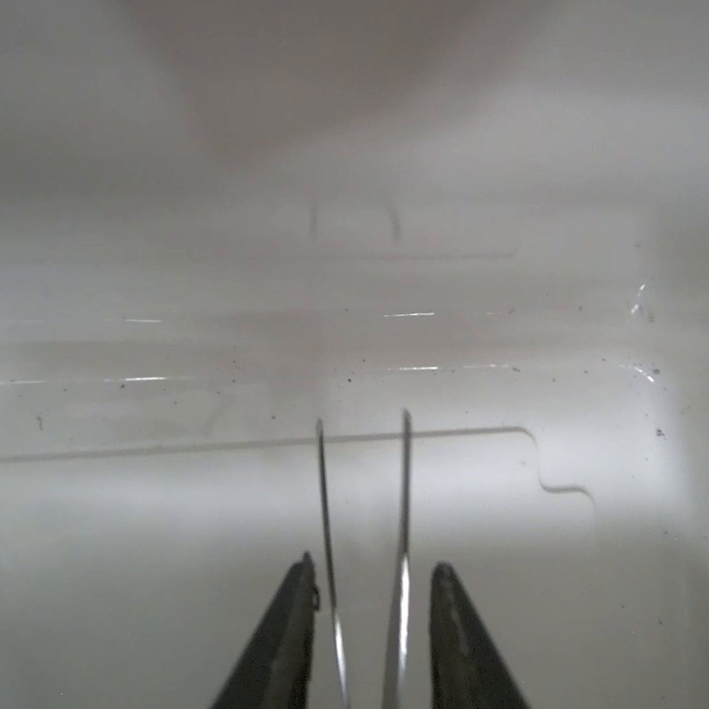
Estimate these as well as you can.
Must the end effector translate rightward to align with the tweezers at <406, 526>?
Yes.
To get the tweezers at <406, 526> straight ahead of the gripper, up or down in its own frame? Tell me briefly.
It's down.
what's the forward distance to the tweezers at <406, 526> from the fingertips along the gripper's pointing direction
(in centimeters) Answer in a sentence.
Along the gripper's pointing direction, the tweezers at <406, 526> lie ahead of the fingertips by 4.1 centimetres.
